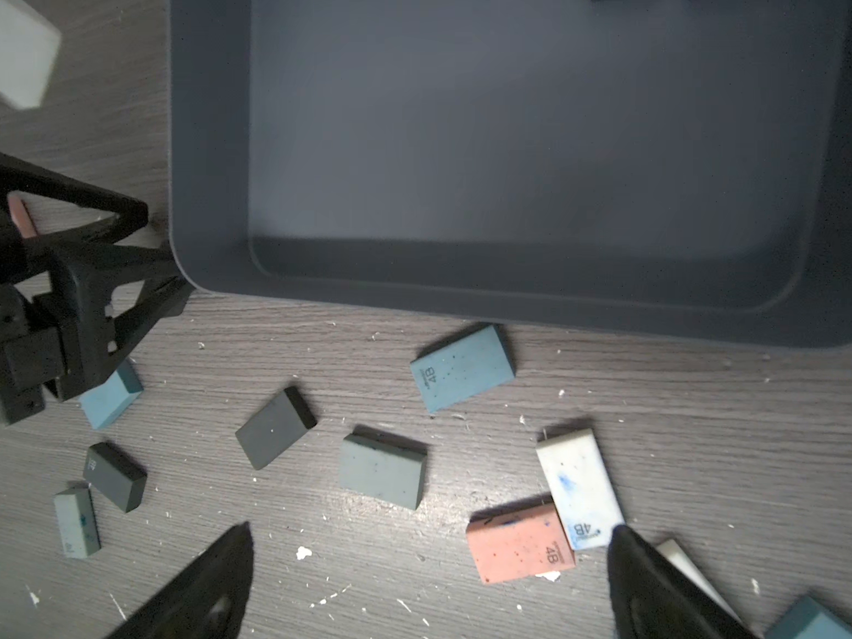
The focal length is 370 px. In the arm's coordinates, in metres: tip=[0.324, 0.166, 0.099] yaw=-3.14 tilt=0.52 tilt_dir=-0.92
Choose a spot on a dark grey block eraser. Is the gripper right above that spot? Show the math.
Dark grey block eraser: pixel (116, 476)
Spot straight below the gripper: (499, 435)
Gap right in the picture ≈ -0.254 m
Gap up in the picture ≈ -0.051 m
Picture right, in the arm's axes = (cos(yaw), sin(yaw)) = (cos(-3.14), sin(-3.14)) = (-1.000, -0.002)
Picture up, in the arm's axes = (-sin(yaw), cos(yaw)) = (0.002, -1.000)
Move = gap right × picture right + gap up × picture up = -0.254 × (-1.000, -0.002) + (-0.051) × (0.002, -1.000) = (0.254, 0.052) m
New position = tip + move = (0.324, 0.166) + (0.254, 0.052) = (0.578, 0.218) m
Length of the move = √(0.254² + 0.052²) = 0.259 m
Lined up (within 0.02 m)? 0.259 ≥ 0.02, so no
